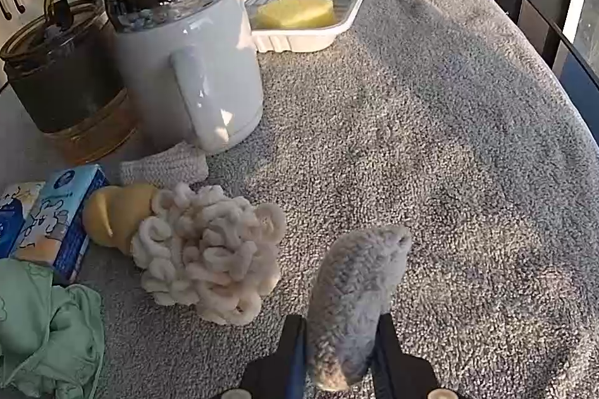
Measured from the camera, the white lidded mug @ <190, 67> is 17.1 centimetres away.
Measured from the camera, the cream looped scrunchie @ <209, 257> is 15.5 centimetres away.
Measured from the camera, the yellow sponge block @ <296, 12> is 31.6 centimetres away.
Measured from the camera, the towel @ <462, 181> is 22.2 centimetres away.
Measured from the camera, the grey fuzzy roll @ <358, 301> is 10.8 centimetres away.
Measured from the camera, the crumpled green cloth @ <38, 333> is 12.6 centimetres away.
